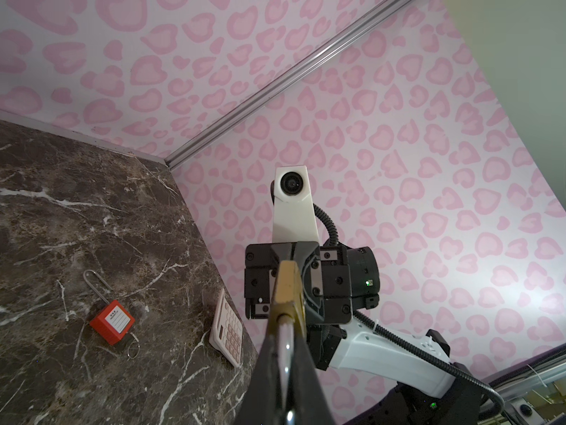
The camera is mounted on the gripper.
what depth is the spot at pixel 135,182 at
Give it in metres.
0.572
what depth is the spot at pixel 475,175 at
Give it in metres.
0.688
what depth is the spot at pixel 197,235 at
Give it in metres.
0.711
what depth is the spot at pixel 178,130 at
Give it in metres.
0.694
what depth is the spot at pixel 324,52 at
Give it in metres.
0.703
